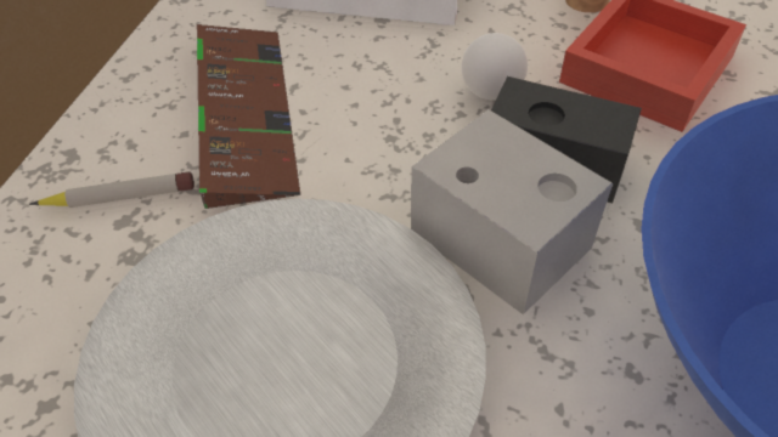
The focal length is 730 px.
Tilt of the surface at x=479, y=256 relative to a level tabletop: 90°
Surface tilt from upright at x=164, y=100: 90°
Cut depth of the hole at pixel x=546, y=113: 0.004 m
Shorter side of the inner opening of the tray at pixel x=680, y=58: 0.065 m
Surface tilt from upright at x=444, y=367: 78°
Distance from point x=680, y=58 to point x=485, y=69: 0.136 m
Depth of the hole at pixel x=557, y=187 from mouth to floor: 0.005 m
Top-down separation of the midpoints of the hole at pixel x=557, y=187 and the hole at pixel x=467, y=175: 0.042 m
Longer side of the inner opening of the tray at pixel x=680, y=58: 0.073 m
